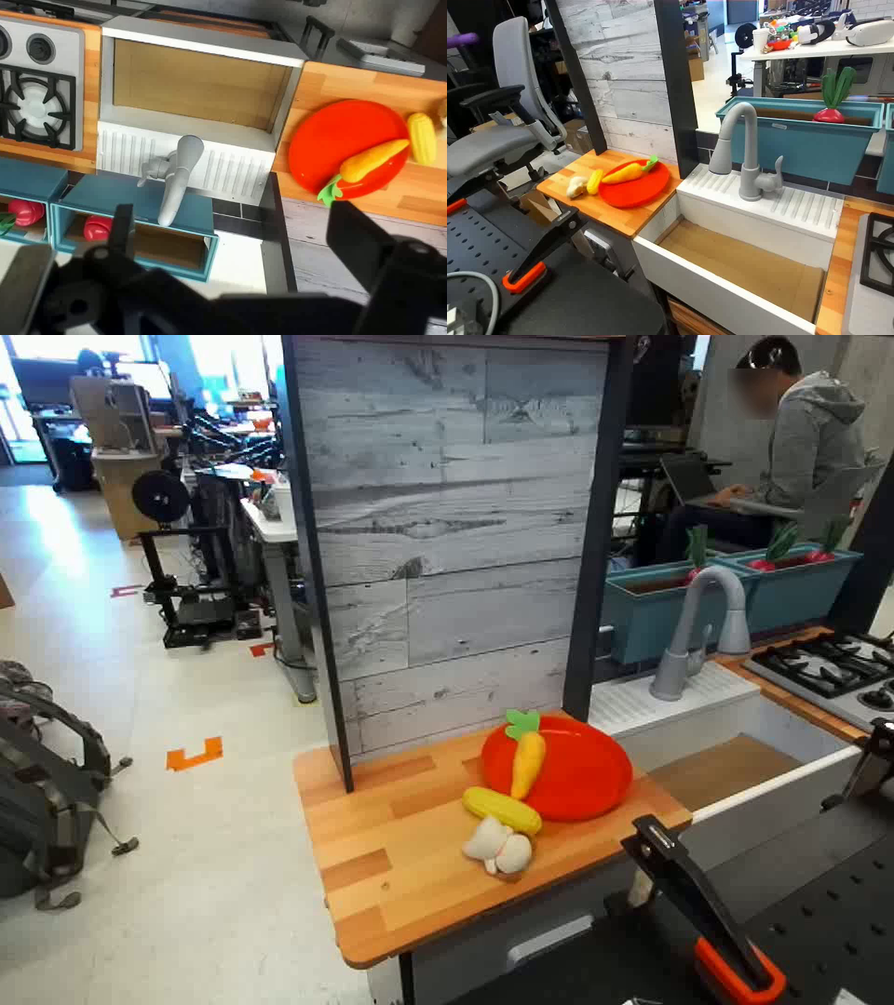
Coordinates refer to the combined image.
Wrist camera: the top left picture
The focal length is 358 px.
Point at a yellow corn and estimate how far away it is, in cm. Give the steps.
Pixel: (422, 139)
Endpoints: (418, 112), (427, 165)
Size in pixels = sqrt((427 - 418)^2 + (165 - 112)^2) = 54 px
True size ≈ 8.8 cm
Distance from the camera = focal length * true size / size in pixels = 358 * 8.8 / 54 = 58.3 cm
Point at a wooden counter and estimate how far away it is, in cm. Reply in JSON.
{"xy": [445, 181], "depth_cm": 62.2}
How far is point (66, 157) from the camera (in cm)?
75.4
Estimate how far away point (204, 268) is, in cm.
60.9
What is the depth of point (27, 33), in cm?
62.5
